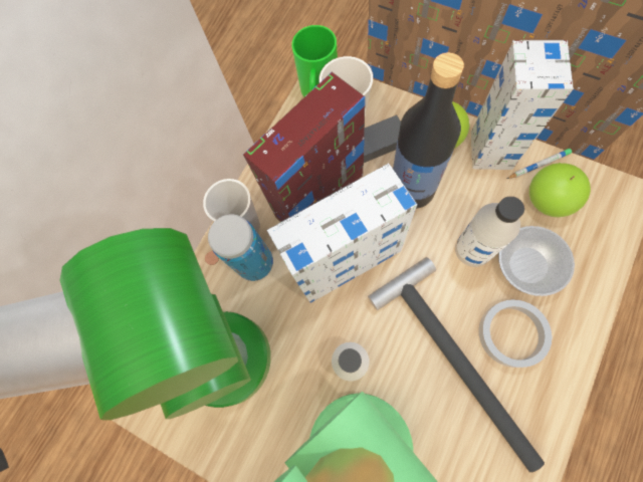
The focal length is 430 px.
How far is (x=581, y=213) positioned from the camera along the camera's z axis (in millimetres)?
688

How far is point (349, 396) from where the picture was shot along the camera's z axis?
0.60 m

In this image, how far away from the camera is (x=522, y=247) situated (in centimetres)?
67.5

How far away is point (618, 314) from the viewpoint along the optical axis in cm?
130.4

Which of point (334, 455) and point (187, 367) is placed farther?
point (334, 455)

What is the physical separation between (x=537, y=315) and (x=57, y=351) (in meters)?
0.59

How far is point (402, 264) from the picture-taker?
0.69 m

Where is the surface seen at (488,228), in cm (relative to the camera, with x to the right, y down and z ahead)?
(21.3, -1.6, 54.8)

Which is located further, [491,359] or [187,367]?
[491,359]

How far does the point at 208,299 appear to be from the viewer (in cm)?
34.1

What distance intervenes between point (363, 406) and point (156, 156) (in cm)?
77.2

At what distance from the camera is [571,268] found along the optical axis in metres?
0.63

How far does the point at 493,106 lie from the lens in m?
0.61

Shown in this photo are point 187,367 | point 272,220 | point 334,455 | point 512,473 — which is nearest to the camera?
point 187,367

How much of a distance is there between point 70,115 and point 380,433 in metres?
0.69

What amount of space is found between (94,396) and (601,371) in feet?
4.58

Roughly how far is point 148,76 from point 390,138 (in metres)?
0.50

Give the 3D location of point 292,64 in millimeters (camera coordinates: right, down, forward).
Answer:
(-111, -683, 1672)

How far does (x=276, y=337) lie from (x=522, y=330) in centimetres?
37.0

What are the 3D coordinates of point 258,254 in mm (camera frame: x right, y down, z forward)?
(-88, 19, 607)

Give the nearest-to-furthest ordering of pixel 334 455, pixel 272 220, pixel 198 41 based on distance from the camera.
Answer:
pixel 334 455, pixel 272 220, pixel 198 41

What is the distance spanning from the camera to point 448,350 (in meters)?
0.62
